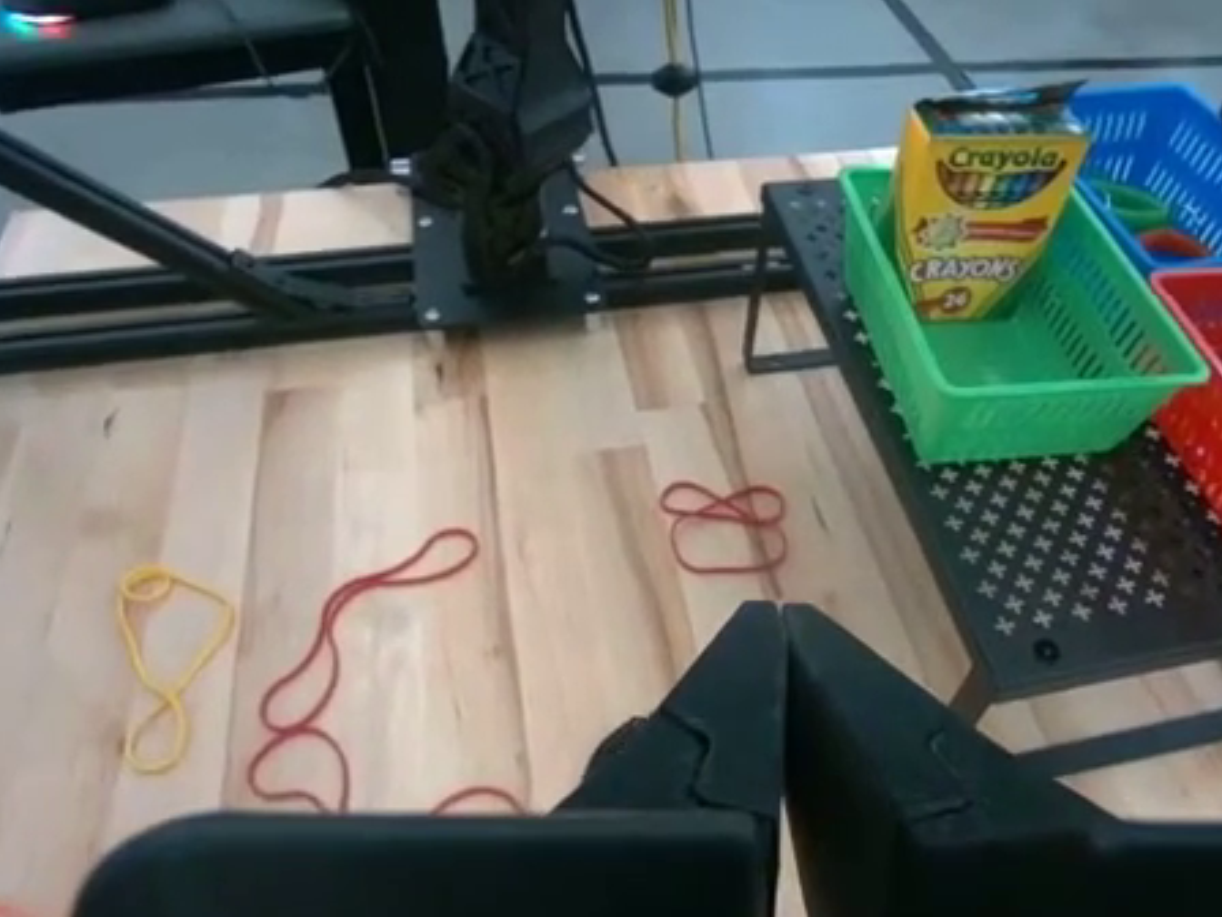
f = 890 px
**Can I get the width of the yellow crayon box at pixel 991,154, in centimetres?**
That'd be about 7.5 centimetres.

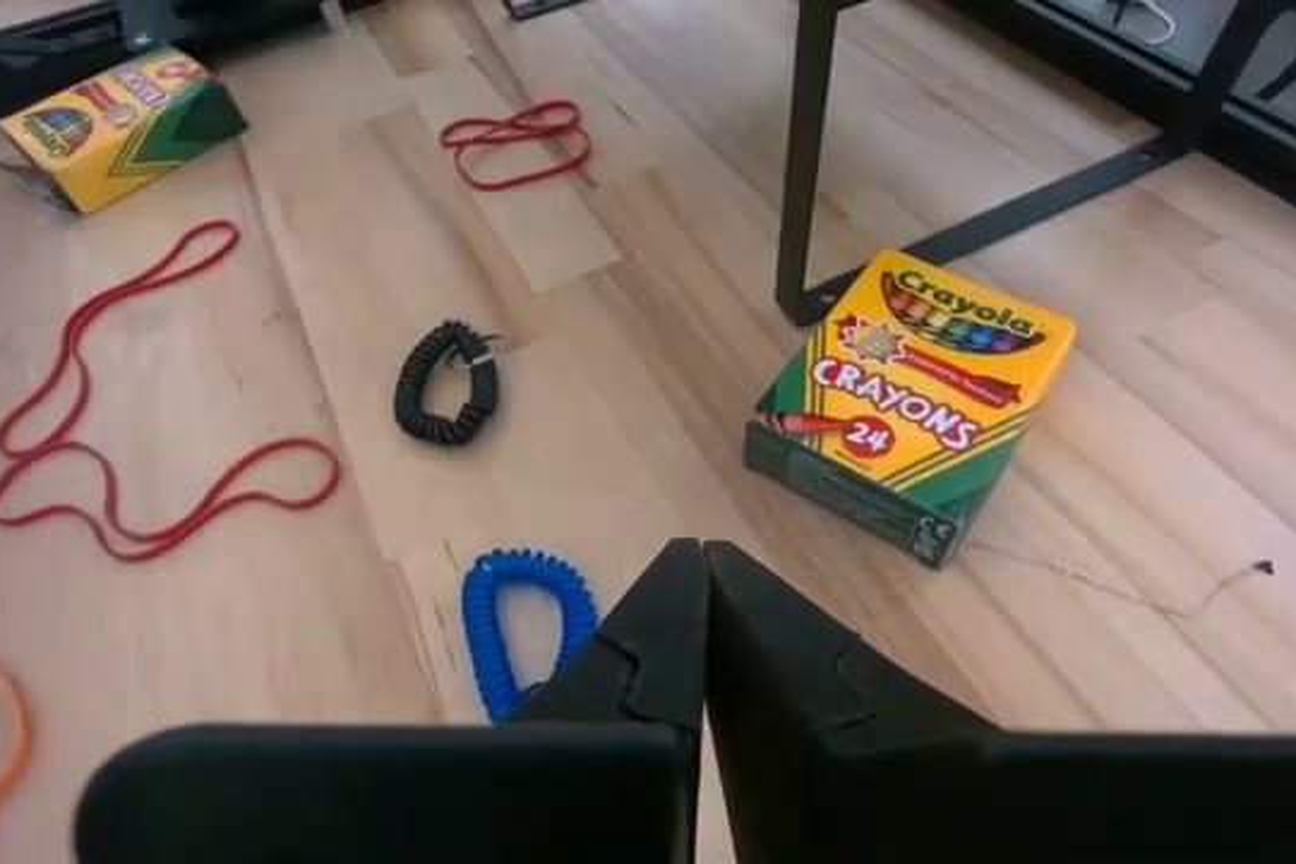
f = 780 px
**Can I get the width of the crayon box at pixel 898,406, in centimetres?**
That'd be about 7.3 centimetres.

